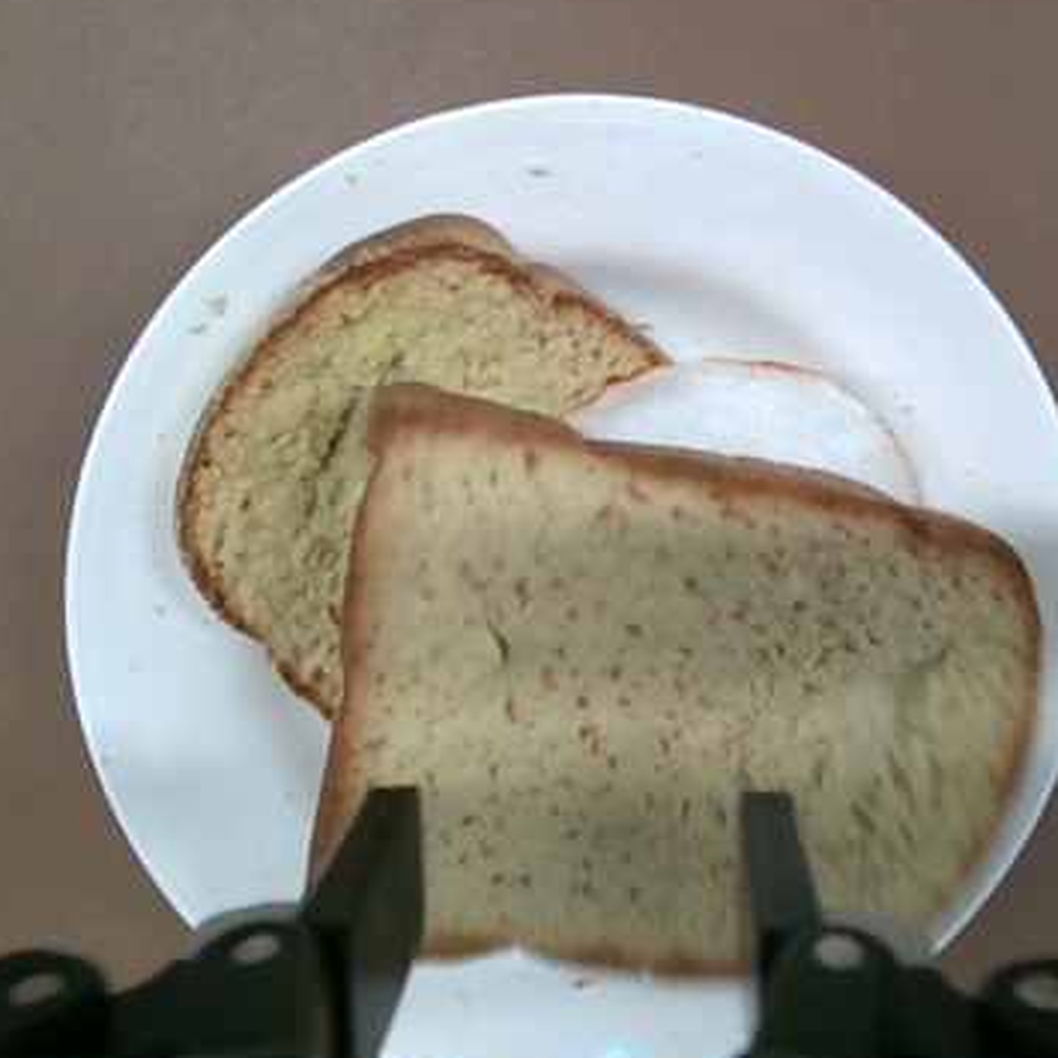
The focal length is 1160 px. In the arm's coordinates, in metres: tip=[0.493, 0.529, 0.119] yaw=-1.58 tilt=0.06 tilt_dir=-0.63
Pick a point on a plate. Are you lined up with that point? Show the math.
Plate: pixel (736, 240)
Where the gripper would land: (592, 718)
Error right in the image ≈ 0.033 m
Error up in the image ≈ 0.096 m
Image right, in the arm's axes = (cos(yaw), sin(yaw)) = (cos(-1.58), sin(-1.58)) = (-0.009, -1.000)
Image up, in the arm's axes = (-sin(yaw), cos(yaw)) = (1.000, -0.009)
Move = error right · image right + error up · image up = 0.033 · (-0.009, -1.000) + 0.096 · (1.000, -0.009) = (0.096, -0.034) m
Target = tip + move = (0.493, 0.529) + (0.096, -0.034) = (0.589, 0.495) m
Length of the move = √(0.096² + (-0.034)²) = 0.102 m
Lined up (within 0.02 m)? 0.102 ≥ 0.02, so no
